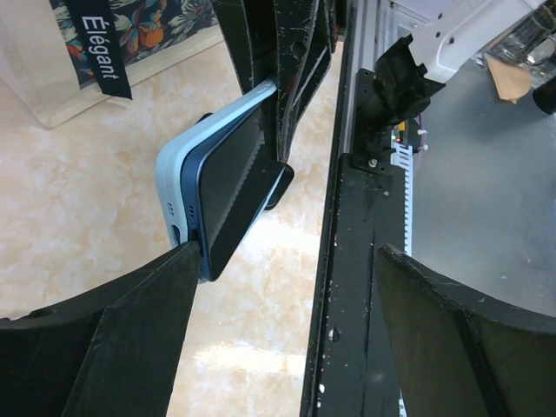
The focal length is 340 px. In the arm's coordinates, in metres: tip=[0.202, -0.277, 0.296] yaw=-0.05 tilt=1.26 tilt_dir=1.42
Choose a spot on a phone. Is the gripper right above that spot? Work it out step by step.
Phone: pixel (236, 169)
Spot straight below the gripper: (215, 308)
Error right in the image ≈ -0.022 m, ignoring height (the point only appears right of the landing spot because of the viewpoint)
Error up in the image ≈ 0.043 m
Image right, in the arm's axes = (cos(yaw), sin(yaw)) = (cos(-0.05), sin(-0.05)) = (0.999, -0.050)
Image up, in the arm's axes = (-sin(yaw), cos(yaw)) = (0.050, 0.999)
Move = error right × image right + error up × image up = -0.022 × (0.999, -0.050) + 0.043 × (0.050, 0.999) = (-0.020, 0.044) m
New position = tip + move = (0.202, -0.277) + (-0.020, 0.044) = (0.182, -0.233) m
Distance to move = √((-0.020)² + 0.044²) = 0.048 m
Lined up (within 0.02 m)? 0.048 ≥ 0.02, so no
